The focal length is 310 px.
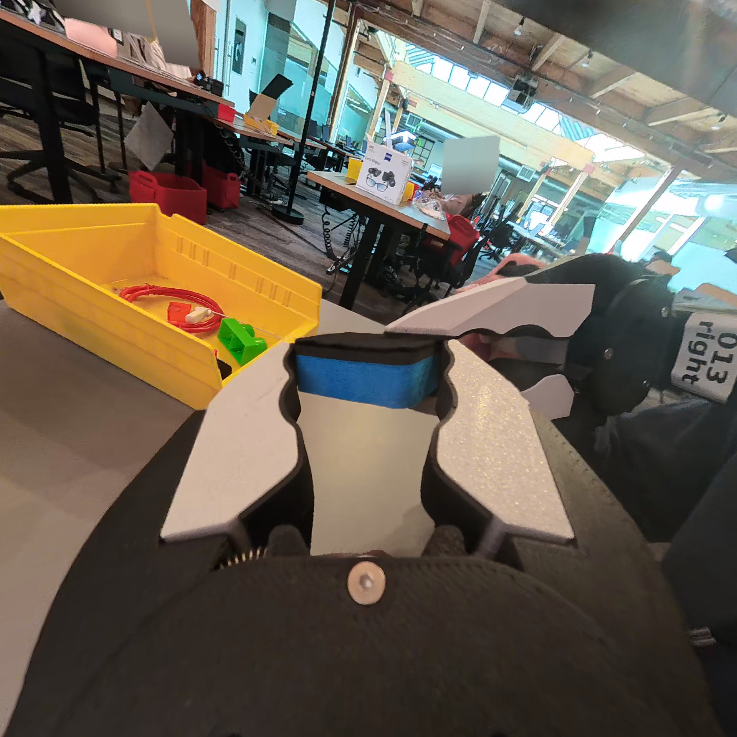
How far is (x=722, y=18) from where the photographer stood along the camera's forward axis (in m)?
2.57

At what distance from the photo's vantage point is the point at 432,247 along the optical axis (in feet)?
7.36

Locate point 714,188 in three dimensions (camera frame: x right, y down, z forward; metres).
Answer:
(5.304, -2.757, 4.740)

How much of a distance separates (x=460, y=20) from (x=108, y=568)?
731.5cm

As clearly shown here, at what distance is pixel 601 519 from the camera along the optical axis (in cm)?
6.2

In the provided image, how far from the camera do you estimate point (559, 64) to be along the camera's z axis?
187.63 inches

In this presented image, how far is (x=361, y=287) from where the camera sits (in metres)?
2.71

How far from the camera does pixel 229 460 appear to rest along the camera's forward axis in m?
0.07

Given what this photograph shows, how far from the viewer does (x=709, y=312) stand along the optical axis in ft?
0.49

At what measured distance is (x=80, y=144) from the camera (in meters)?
3.02

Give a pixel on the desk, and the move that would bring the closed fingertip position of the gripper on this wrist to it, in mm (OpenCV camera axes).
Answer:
[80, 438], offset (-245, 70, 120)

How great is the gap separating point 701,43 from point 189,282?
15.318 ft

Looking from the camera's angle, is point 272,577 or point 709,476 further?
point 709,476

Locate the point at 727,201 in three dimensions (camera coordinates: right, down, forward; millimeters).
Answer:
(5318, -2473, 4584)

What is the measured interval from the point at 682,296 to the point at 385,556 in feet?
10.70

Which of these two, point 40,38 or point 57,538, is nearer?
point 57,538

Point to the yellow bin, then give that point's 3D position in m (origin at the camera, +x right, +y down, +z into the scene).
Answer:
[167,351], at (-0.183, -0.016, 0.281)

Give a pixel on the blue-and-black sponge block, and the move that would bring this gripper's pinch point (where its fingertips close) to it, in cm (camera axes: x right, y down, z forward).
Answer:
(365, 377), offset (-0.1, 1.4, -3.1)

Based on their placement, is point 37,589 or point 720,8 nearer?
point 37,589

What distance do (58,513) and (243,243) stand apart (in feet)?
8.89
